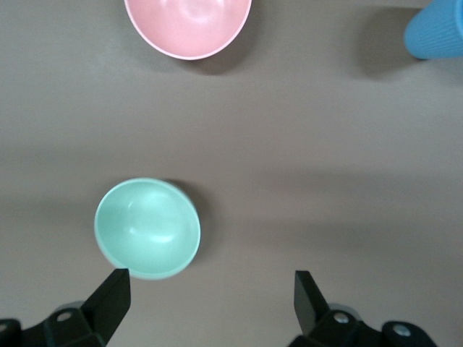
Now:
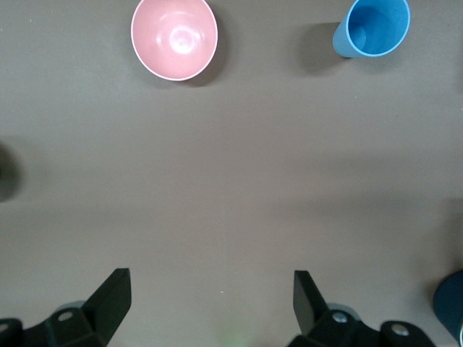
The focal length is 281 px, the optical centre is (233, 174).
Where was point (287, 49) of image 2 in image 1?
[341, 38]
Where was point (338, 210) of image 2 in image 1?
[376, 262]
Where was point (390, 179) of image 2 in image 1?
[451, 229]
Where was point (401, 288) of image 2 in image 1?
out of view
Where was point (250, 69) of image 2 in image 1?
[286, 60]
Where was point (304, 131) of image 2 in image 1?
[347, 153]
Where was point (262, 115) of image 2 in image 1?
[295, 124]
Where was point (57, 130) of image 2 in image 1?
[6, 111]
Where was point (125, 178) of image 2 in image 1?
[95, 188]
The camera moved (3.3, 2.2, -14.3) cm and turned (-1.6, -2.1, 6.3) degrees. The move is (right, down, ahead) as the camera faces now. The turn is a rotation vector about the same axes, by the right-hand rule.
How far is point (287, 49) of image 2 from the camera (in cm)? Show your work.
Same point in image 1: (341, 38)
Lens distortion: small
Without the rotation = (341, 38) rotated by (1.6, 2.1, -6.3) degrees = (338, 14)
Shift in x = 338 - 287 = 51 px
Pixels from centre = 338 - 233 = 105 px
Depth = (focal length * move right - pixels from centre * move ahead) / shift = (281 * 3.3 - 105 * (-14.3)) / 51 = (927.3 - (-1501.5)) / 51 = 2428.8 / 51 = 47.6 cm
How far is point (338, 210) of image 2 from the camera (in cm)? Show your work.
Same point in image 1: (376, 262)
Lens distortion: small
Without the rotation = (376, 262) rotated by (1.6, 2.1, -6.3) degrees = (397, 238)
Shift in x = 397 - 338 = 59 px
Pixels from centre = 397 - 233 = 164 px
Depth = (focal length * move right - pixels from centre * move ahead) / shift = (281 * 3.3 - 164 * (-14.3)) / 59 = (927.3 - (-2345.2)) / 59 = 3272.5 / 59 = 55.5 cm
